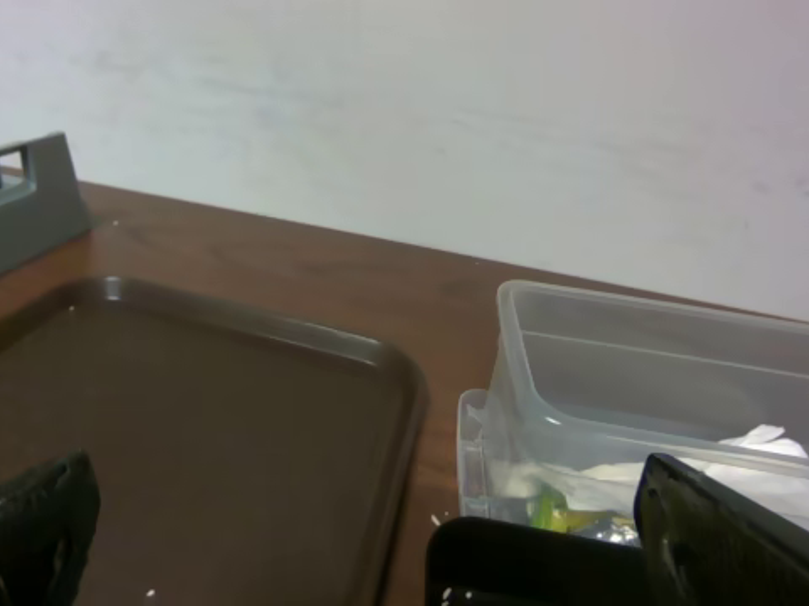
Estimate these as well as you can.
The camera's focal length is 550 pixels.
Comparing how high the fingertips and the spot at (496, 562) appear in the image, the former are higher.
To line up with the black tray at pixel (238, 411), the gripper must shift left.
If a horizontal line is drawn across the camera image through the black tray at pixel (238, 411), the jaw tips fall below it.
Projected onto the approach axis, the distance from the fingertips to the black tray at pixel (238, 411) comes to 21.8 centimeters.
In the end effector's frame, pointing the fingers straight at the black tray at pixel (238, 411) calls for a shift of 7.9 centimeters left and 14.0 centimeters down.
